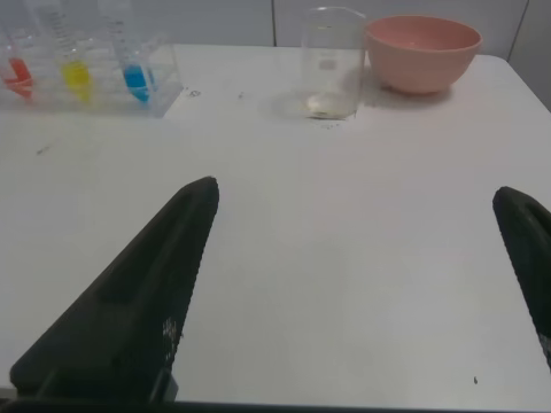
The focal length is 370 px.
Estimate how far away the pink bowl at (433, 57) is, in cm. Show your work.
Physical span ≈ 12.6 cm
Edge pixels: (369, 55), (474, 55)
Span in the image = 474 - 369 = 105 px
Depth = focal length * physical span / span in the image = 370 * 12.6 / 105 = 44.4 cm
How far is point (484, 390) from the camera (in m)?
0.21
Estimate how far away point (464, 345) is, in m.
0.23
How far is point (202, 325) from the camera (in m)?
0.24
